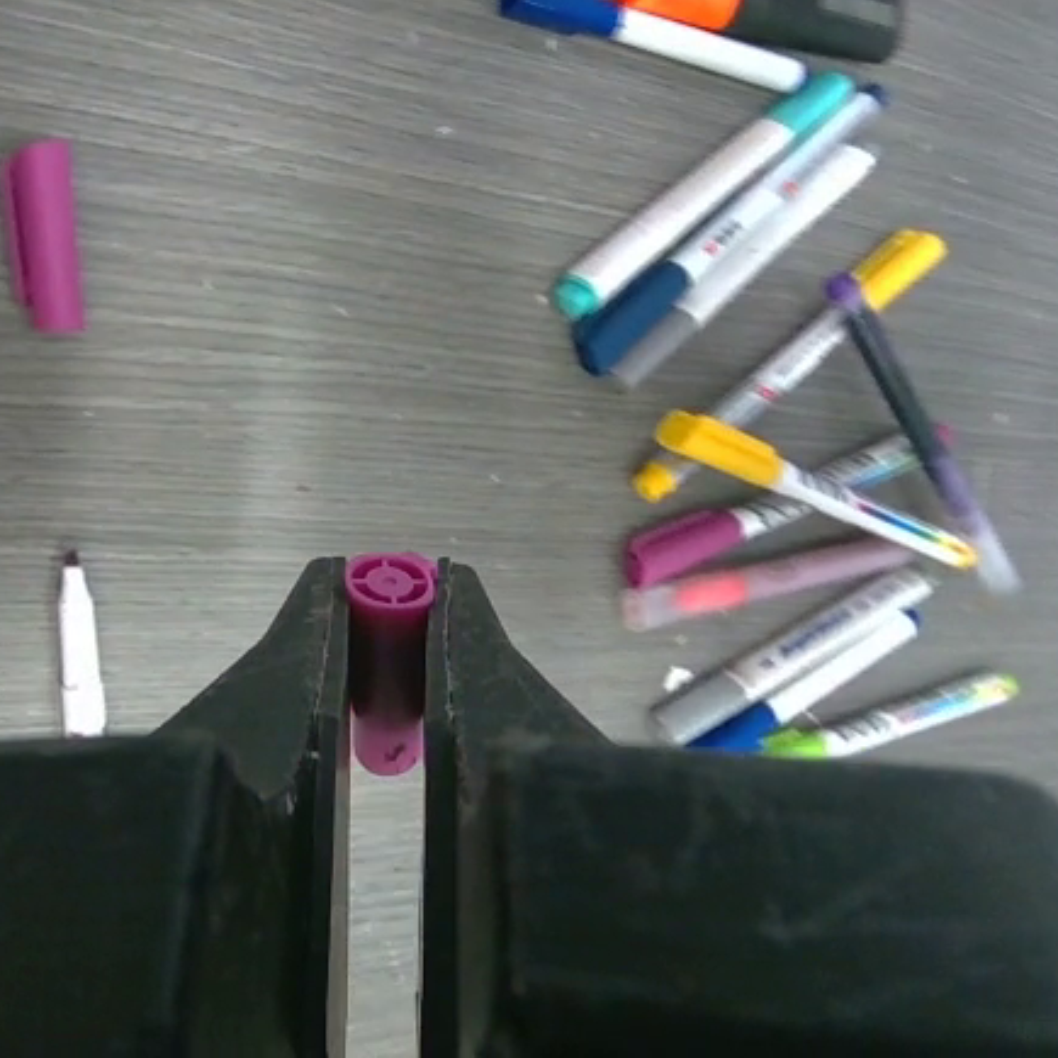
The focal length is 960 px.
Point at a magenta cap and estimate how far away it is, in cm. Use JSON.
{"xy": [35, 176], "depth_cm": 20.8}
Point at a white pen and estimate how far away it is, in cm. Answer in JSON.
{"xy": [83, 699], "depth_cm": 23.0}
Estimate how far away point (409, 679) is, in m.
0.13
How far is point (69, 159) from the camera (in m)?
0.21
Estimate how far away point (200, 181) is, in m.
0.23
